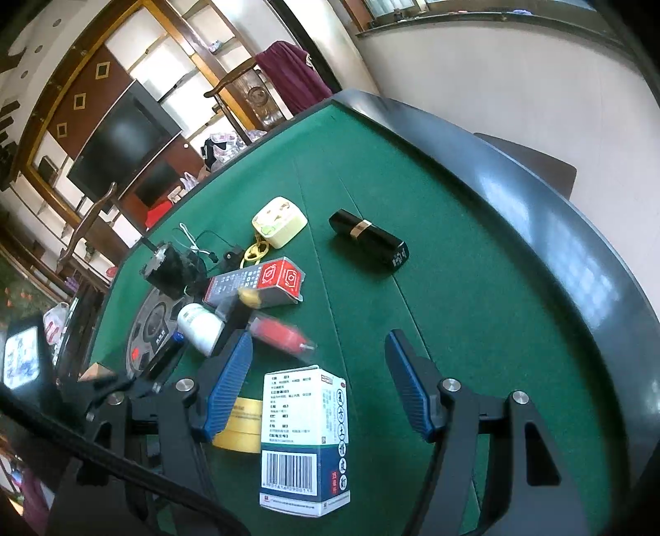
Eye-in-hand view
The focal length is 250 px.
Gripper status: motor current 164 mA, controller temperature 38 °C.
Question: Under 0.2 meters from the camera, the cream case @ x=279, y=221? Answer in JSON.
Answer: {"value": false}

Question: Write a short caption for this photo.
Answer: Robot gripper over a cluttered green table

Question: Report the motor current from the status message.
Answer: The motor current is 164 mA.

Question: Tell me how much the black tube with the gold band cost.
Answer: The photo doesn't show a price, so I can't tell what it cost.

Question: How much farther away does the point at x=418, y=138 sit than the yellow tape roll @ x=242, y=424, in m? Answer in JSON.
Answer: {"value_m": 0.113}

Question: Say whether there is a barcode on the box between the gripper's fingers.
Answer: Yes, there is a barcode.

